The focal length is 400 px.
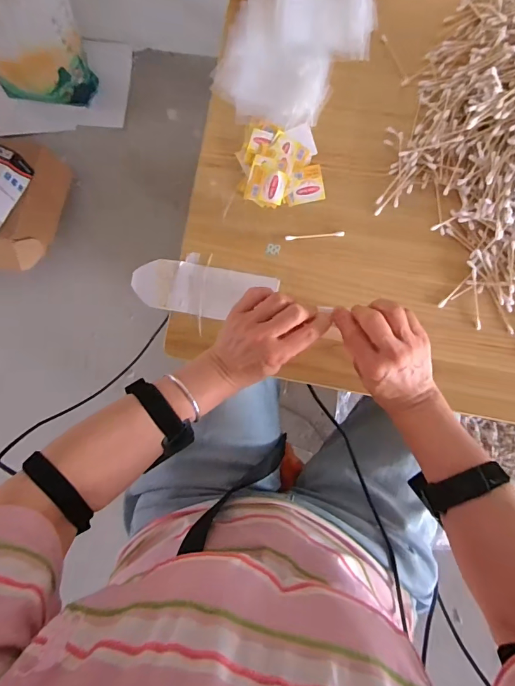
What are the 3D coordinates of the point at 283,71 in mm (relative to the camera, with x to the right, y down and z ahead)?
(33, -352, 513)

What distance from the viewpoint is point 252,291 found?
1.365 ft

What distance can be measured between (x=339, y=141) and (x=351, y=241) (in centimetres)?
13.4

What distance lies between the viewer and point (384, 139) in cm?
52.3

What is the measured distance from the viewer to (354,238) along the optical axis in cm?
52.6

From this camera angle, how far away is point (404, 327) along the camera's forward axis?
39.5 centimetres

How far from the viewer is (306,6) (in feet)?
1.616

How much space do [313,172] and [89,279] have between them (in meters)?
1.296

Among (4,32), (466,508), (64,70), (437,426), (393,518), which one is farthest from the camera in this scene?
(64,70)

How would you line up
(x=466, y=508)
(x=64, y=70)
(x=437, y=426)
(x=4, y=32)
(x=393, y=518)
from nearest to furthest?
(x=466, y=508), (x=437, y=426), (x=393, y=518), (x=4, y=32), (x=64, y=70)

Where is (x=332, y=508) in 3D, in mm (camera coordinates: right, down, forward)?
(92, 204, 488)

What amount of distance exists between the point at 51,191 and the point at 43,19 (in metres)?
0.477

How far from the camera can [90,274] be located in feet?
5.184

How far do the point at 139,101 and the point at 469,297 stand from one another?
4.318ft

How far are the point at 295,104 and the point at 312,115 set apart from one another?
0.088 feet

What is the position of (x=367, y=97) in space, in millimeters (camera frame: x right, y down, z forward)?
(148, -329, 532)

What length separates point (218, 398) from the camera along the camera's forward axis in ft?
1.410

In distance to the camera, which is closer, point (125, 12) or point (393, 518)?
point (393, 518)

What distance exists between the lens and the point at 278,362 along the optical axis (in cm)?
40.1

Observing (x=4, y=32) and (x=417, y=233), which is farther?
(x=4, y=32)

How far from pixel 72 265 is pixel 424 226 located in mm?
1379

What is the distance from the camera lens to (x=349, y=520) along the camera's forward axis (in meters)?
0.485

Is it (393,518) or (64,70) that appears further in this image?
(64,70)
